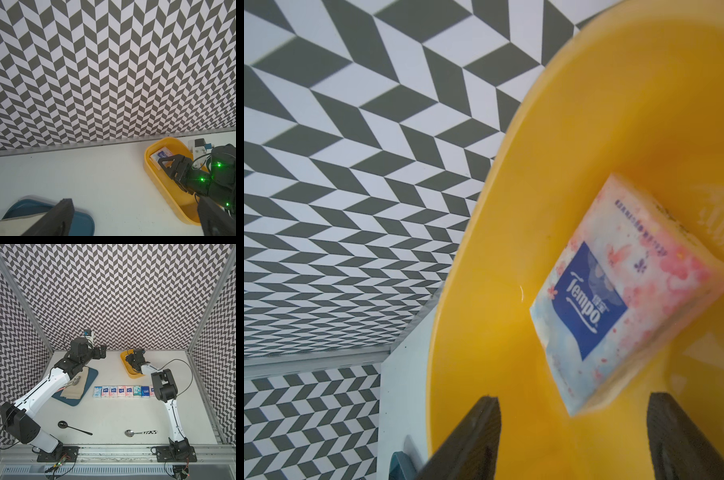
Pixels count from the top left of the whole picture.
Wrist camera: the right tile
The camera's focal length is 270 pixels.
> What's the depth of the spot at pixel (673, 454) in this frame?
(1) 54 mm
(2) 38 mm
1
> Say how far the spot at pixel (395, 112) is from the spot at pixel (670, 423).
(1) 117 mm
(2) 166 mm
2
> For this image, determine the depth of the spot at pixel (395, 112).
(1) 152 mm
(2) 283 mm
1
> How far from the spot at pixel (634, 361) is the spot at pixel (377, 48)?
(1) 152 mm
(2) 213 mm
1
